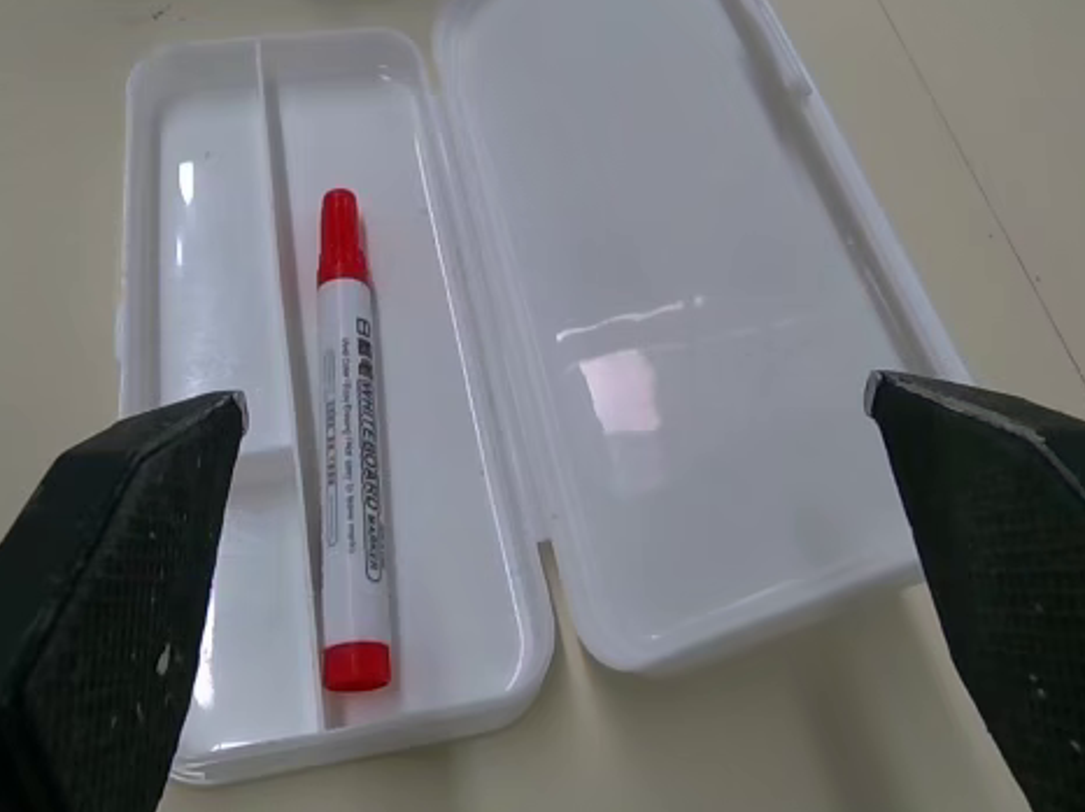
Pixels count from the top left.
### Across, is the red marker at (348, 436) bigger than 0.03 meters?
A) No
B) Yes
A

